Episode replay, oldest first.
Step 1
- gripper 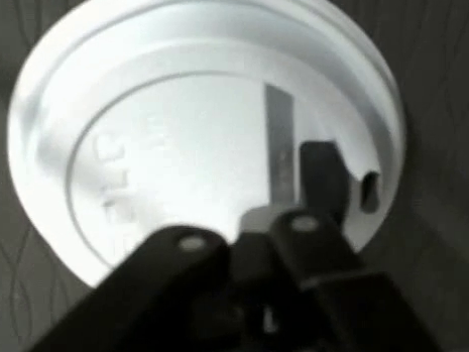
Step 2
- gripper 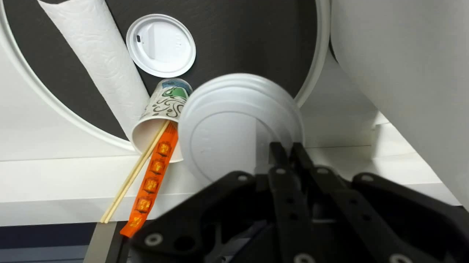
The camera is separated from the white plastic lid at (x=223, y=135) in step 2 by 0.177 meters.
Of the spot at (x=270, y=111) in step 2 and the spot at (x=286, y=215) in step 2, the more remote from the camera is the spot at (x=270, y=111) in step 2.
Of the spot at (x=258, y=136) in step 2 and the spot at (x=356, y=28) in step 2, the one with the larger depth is the spot at (x=356, y=28) in step 2.
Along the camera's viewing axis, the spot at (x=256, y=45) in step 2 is 0.391 meters out.
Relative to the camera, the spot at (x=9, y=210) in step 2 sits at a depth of 0.552 meters.
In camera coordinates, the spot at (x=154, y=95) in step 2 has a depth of 0.388 meters.
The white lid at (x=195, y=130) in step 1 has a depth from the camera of 0.153 meters.
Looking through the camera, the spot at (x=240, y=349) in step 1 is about 0.123 meters away.
